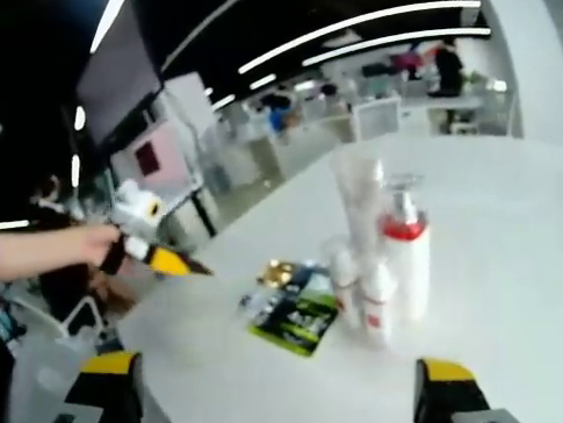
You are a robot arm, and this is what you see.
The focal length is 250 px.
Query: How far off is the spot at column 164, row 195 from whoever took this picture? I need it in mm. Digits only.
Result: 800
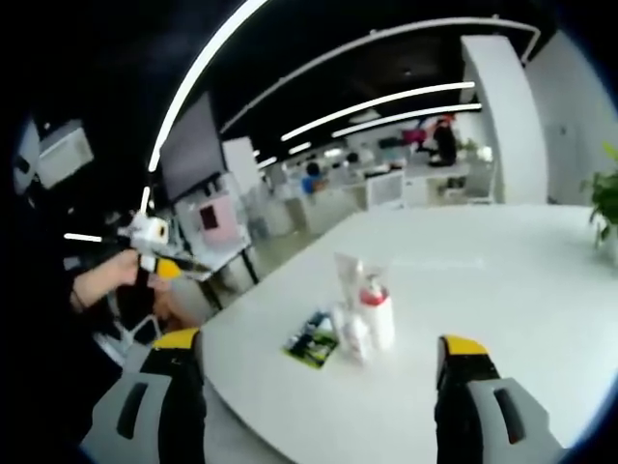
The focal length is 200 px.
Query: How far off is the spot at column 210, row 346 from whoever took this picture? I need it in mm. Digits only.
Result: 459
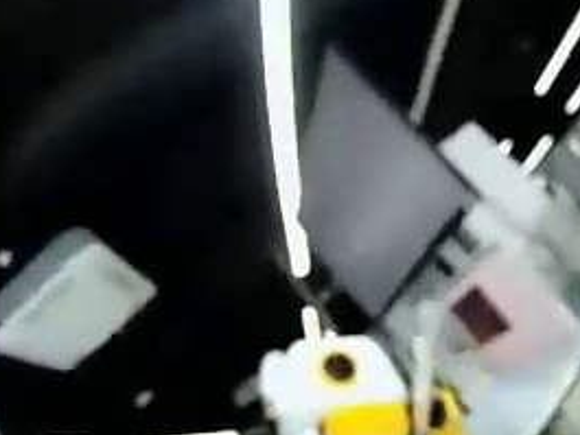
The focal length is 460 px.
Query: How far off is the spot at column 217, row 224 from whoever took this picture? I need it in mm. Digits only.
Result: 3455
